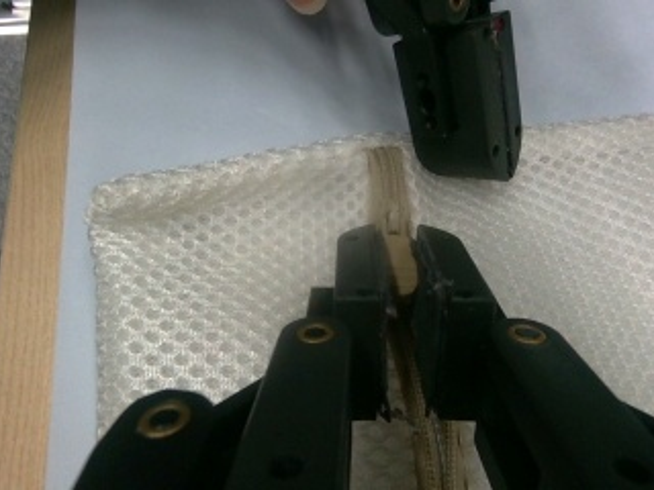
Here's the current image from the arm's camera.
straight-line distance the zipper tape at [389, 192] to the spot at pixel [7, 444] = 119 mm
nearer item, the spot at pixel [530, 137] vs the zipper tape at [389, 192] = the zipper tape at [389, 192]
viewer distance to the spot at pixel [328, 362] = 63 mm
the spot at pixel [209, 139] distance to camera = 138 mm
